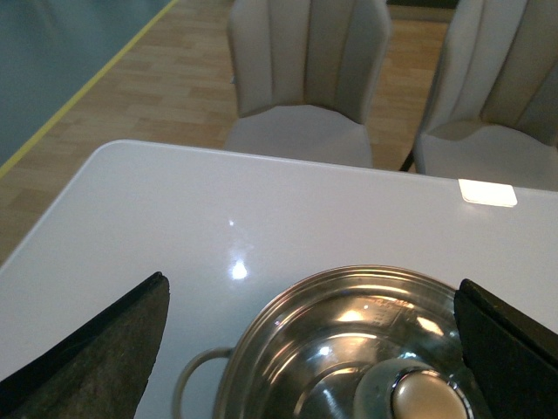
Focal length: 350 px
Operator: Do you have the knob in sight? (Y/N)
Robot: Y.
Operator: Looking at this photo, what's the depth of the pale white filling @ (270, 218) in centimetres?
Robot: I can't answer that: there isn't a pale white filling in the photo.
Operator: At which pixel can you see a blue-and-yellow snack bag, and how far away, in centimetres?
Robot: This image doesn't seem to have a blue-and-yellow snack bag in it.
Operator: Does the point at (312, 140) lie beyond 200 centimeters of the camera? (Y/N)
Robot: N.
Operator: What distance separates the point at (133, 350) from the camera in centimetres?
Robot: 8.1 centimeters.
